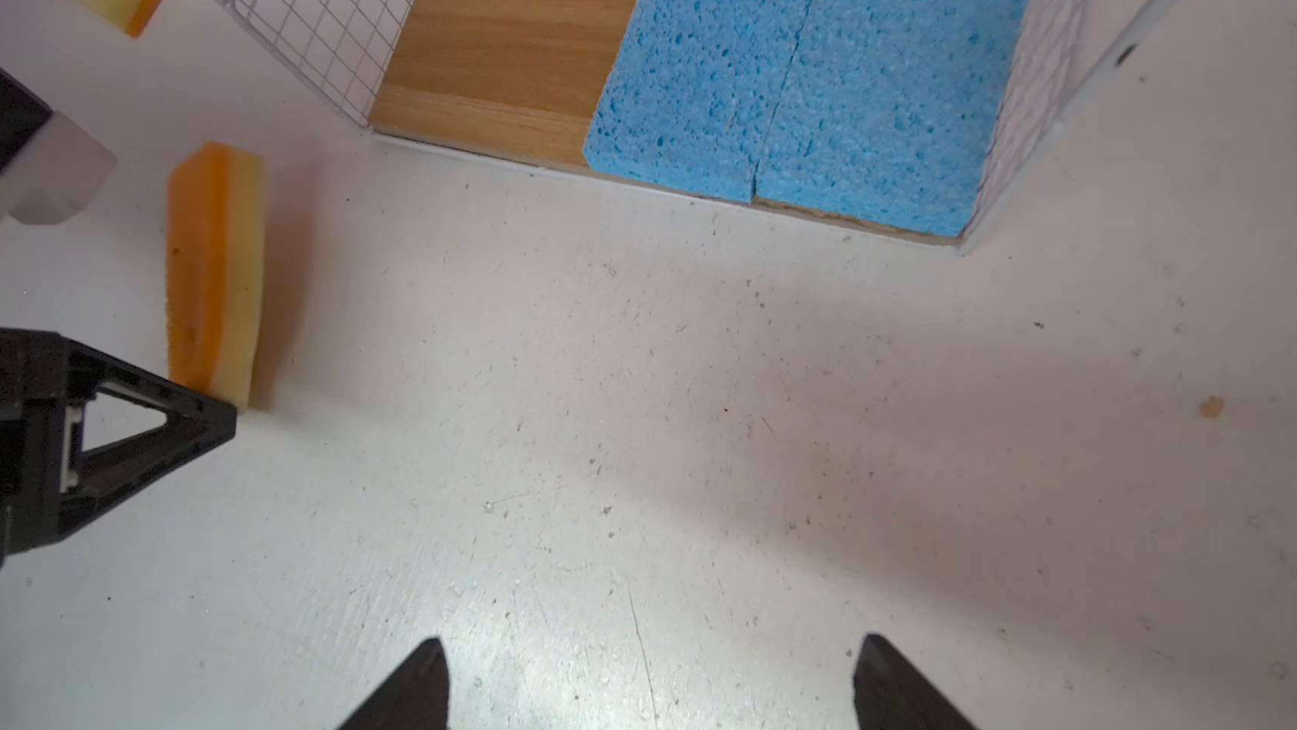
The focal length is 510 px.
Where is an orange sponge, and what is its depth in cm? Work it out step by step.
Position in the image: (215, 187)
Edge pixels: (167, 273), (262, 275)
Size in pixels = √((262 − 167)² + (275 − 273)²) = 95 px
Physical size ≈ 4.4 cm
Depth = focal length × physical size / size in pixels = 510 × 4.4 / 95 = 23.6 cm
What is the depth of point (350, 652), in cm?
23.2
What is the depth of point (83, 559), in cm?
28.0
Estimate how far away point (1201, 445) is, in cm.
17.3
